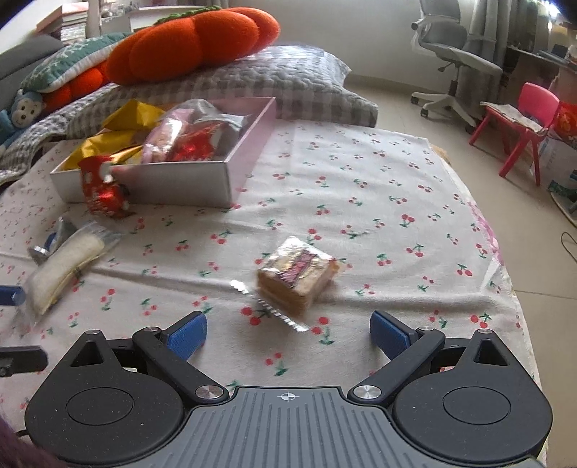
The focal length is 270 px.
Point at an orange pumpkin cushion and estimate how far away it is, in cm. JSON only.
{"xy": [195, 43], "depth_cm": 32.6}
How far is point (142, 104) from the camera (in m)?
0.274
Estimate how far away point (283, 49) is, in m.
0.617
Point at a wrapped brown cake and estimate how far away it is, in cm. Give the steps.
Position in the image: (298, 275)
Edges: (273, 303), (314, 247)
Apparent span = √((314 − 273)² + (303 − 247)²) = 69 px
Real span ≈ 4.3 cm
Distance from the camera = focal length × real span ÷ apparent span = 270 × 4.3 ÷ 69 = 16.8 cm
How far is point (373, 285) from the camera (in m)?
0.173
